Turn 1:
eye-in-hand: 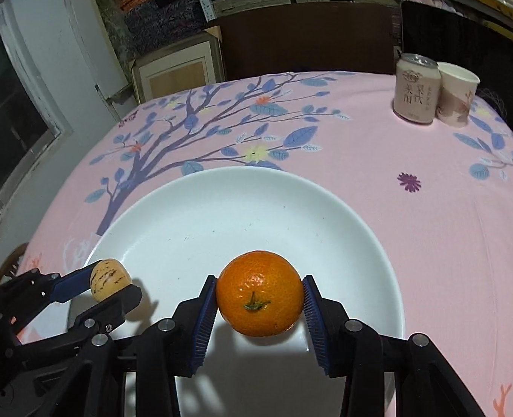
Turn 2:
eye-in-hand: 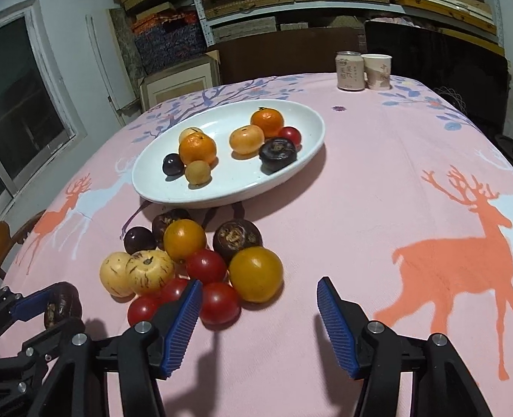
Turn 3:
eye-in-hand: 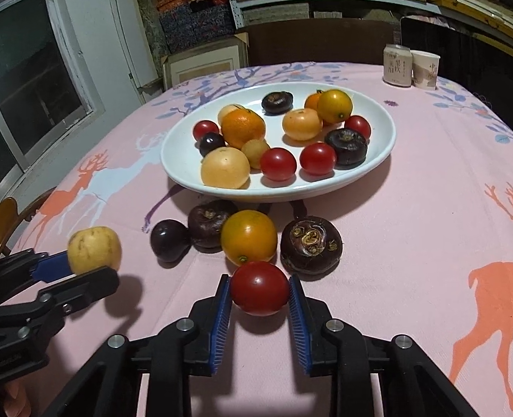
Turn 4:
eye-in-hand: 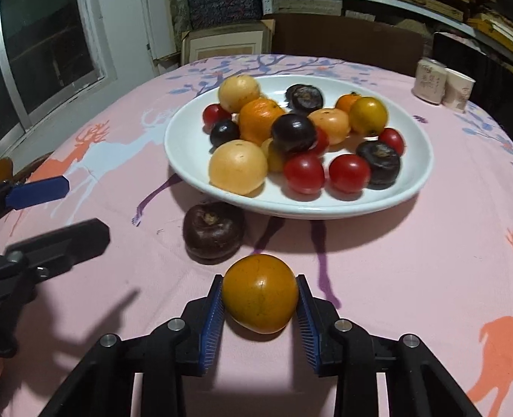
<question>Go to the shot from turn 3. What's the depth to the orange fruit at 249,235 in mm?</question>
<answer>137 millimetres</answer>
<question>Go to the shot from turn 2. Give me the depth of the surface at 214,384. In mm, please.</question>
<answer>117 millimetres</answer>
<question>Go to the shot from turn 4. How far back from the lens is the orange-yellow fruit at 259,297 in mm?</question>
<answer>91 millimetres</answer>
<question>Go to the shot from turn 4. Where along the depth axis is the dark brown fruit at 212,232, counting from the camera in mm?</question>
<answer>139 millimetres</answer>
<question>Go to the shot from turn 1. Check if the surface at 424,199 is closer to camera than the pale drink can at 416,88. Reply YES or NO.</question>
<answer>YES</answer>
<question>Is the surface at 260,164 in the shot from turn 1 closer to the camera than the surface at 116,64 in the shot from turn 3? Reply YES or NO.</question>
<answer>YES</answer>
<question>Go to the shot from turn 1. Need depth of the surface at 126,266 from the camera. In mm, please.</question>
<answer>192 millimetres</answer>
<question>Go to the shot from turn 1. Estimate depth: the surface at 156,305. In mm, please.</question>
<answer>167 millimetres</answer>
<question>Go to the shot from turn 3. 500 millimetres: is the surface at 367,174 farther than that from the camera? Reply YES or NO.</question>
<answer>NO</answer>
